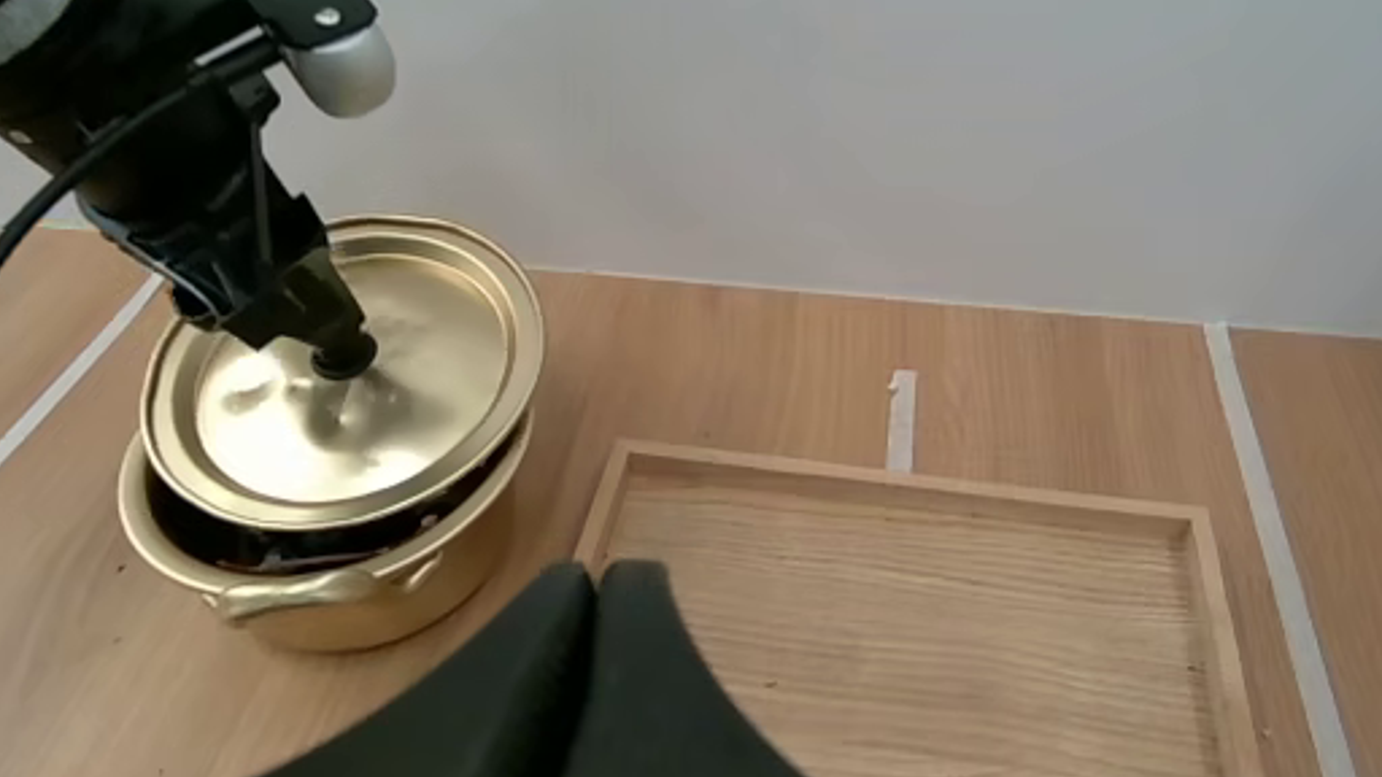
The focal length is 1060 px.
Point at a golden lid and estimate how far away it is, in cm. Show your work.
Position in the image: (276, 449)
Endpoints: (175, 488), (522, 273)
Size in the image = √((522 − 175)² + (488 − 273)²) = 408 px
Actual size ≈ 16.6 cm
Distance = focal length × actual size ÷ size in the image = 1060 × 16.6 ÷ 408 = 43.1 cm
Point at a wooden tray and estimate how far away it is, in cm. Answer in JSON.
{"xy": [997, 667], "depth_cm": 40.9}
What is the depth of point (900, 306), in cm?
59.0
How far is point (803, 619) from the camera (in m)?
0.428
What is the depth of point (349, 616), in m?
0.402
